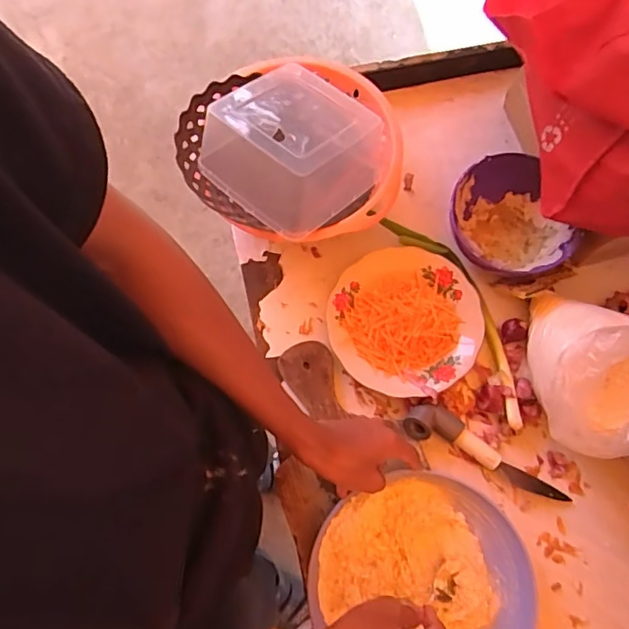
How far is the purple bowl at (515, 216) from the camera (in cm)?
64.5
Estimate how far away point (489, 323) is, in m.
0.62
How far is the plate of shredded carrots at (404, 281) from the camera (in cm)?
62.3
